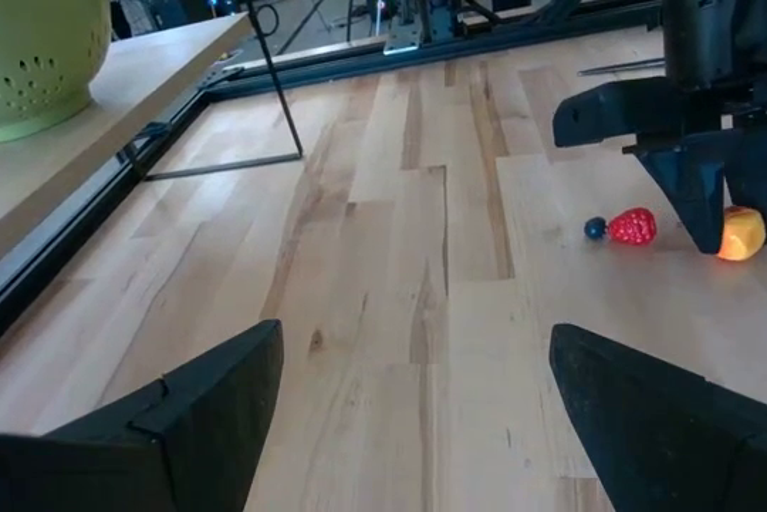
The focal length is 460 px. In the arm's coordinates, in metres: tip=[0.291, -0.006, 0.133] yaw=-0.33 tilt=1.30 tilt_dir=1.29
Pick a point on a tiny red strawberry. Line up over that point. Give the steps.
Tiny red strawberry: at (634, 226)
Spot straight below the gripper: below the image
Gap right in the image ≈ 0.134 m
Gap up in the image ≈ 0.164 m
Image right, in the arm's axes = (cos(yaw), sin(yaw)) = (cos(-0.33), sin(-0.33)) = (0.946, -0.324)
Image up, in the arm's axes = (-sin(yaw), cos(yaw)) = (0.324, 0.946)
Move = gap right × image right + gap up × image up = 0.134 × (0.946, -0.324) + 0.164 × (0.324, 0.946) = (0.180, 0.112) m
Target = tip + move = (0.291, -0.006) + (0.180, 0.112) = (0.471, 0.106) m
Length of the move = √(0.180² + 0.112²) = 0.212 m
Lined up before moving (within 0.02 m)? 0.212 ≥ 0.02, so no
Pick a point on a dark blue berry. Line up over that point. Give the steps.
Dark blue berry: at (594, 226)
Spot straight below the gripper: below the image
Gap right in the image ≈ 0.115 m
Gap up in the image ≈ 0.177 m
Image right, in the arm's axes = (cos(yaw), sin(yaw)) = (cos(-0.33), sin(-0.33)) = (0.946, -0.324)
Image up, in the arm's axes = (-sin(yaw), cos(yaw)) = (0.324, 0.946)
Move = gap right × image right + gap up × image up = 0.115 × (0.946, -0.324) + 0.177 × (0.324, 0.946) = (0.166, 0.130) m
Target = tip + move = (0.291, -0.006) + (0.166, 0.130) = (0.457, 0.124) m
Length of the move = √(0.166² + 0.130²) = 0.211 m
Lined up before moving (within 0.02 m)? 0.211 ≥ 0.02, so no
